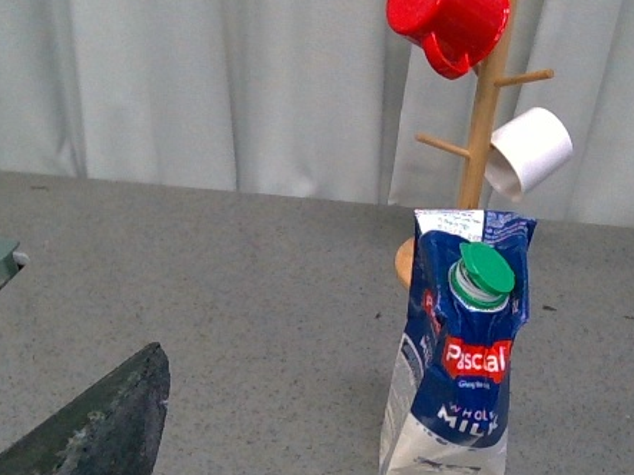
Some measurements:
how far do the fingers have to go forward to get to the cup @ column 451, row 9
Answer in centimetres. Around 36.4 cm.
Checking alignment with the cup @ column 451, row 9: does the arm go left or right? Right.
